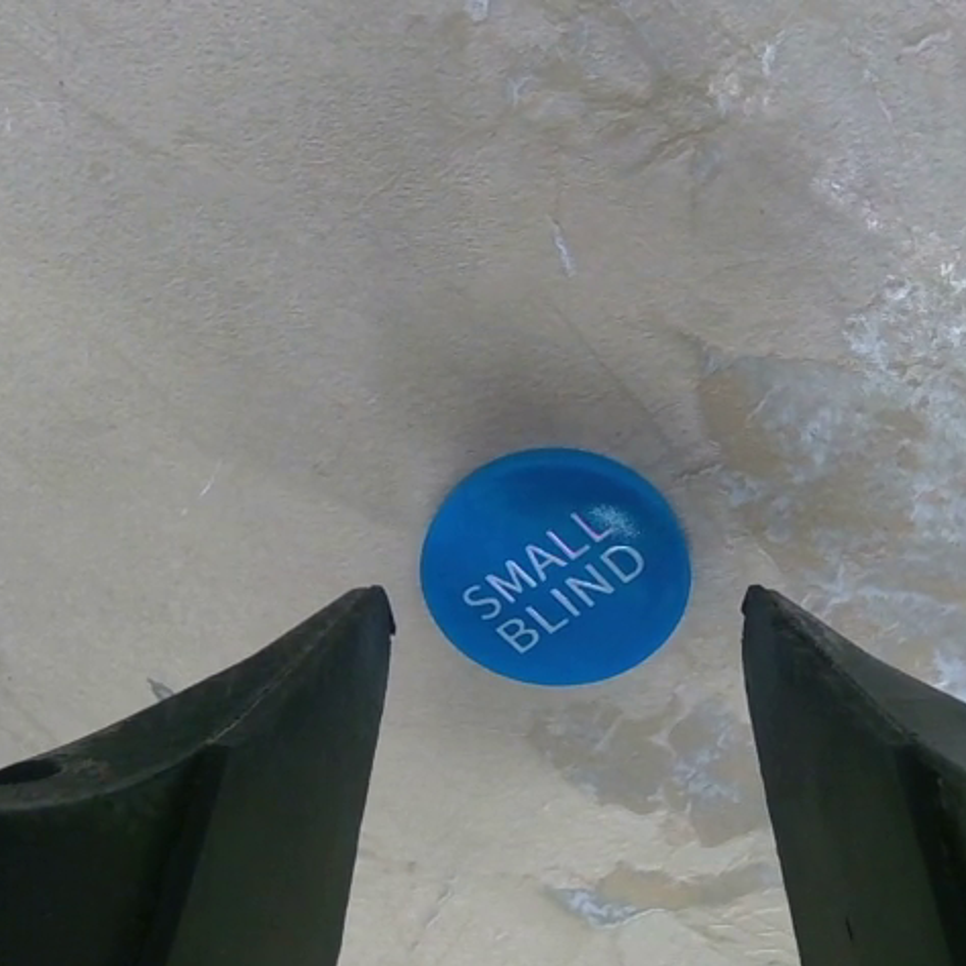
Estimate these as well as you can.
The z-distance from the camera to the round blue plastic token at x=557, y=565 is 162 millimetres.
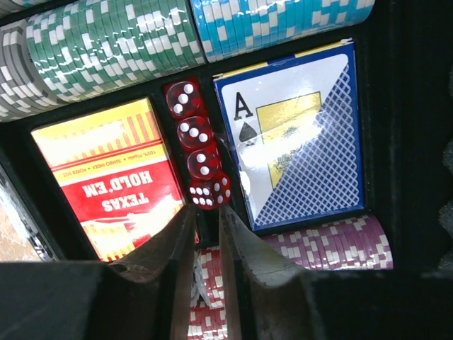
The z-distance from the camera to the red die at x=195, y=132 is 157 millimetres.
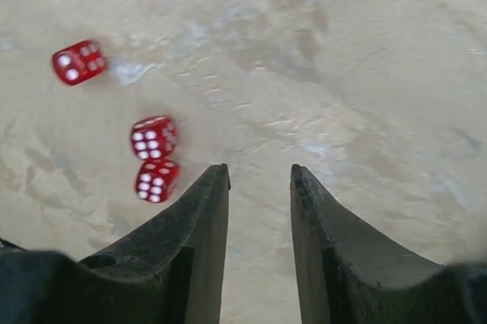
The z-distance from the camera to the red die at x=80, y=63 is 213 millimetres.
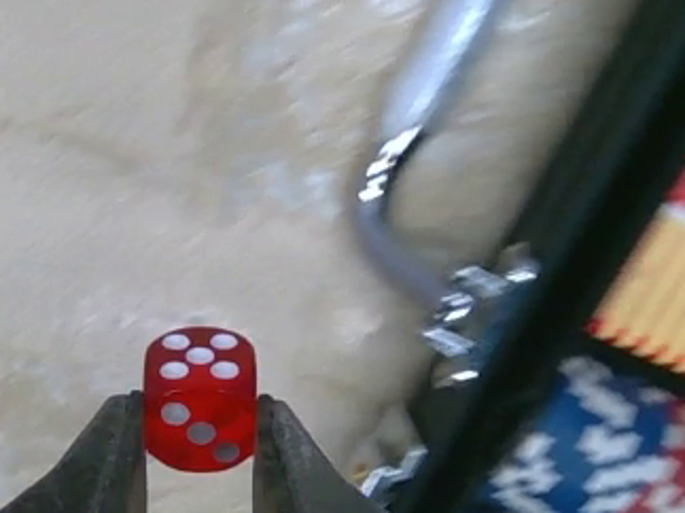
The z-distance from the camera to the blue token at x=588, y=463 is 193 millimetres.
